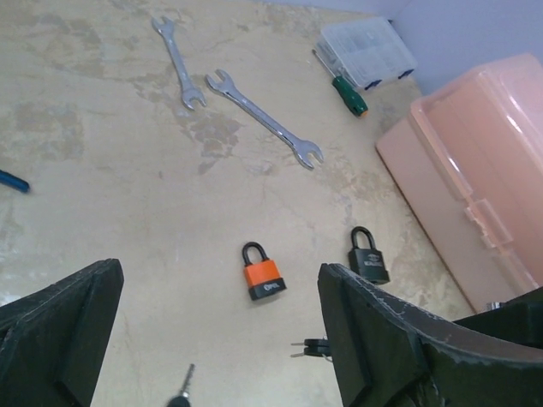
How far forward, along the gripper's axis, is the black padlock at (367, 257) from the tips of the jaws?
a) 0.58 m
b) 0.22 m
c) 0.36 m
b
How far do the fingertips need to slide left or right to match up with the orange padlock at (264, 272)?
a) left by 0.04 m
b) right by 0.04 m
b
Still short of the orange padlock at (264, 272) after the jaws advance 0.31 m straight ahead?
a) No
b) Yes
a
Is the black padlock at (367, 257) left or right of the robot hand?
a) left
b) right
b
